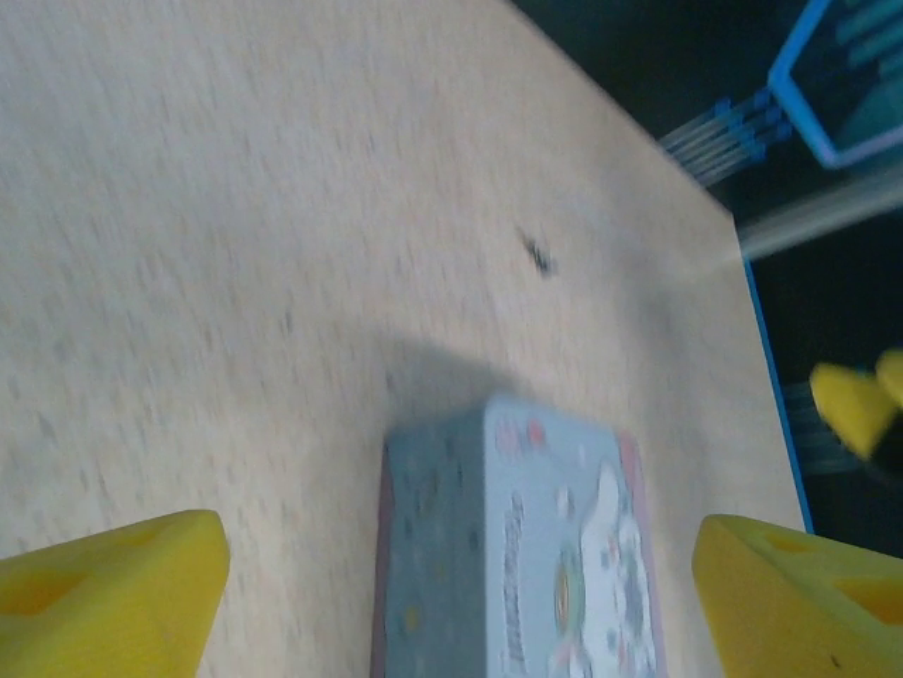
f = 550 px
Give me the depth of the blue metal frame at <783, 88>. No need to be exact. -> About 64 cm.
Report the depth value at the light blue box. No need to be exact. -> About 22 cm.
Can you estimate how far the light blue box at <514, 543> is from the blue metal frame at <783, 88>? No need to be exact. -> About 67 cm.
